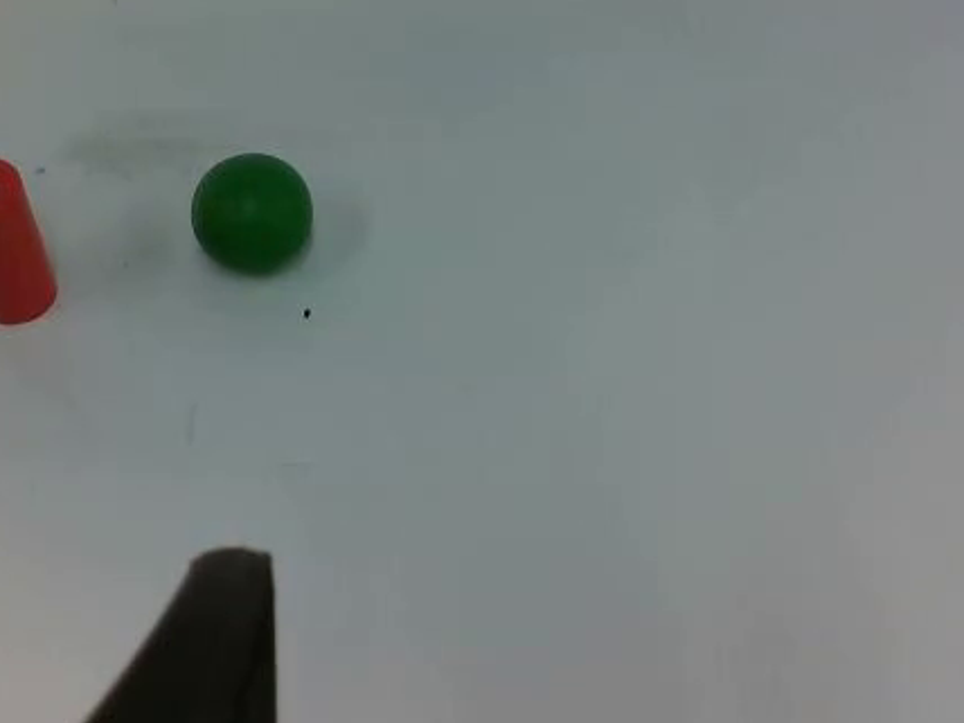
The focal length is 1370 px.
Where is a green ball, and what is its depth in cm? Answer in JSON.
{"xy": [251, 199], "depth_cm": 49.1}
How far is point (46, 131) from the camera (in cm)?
56.8
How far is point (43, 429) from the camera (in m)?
0.472
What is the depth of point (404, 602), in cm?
42.5
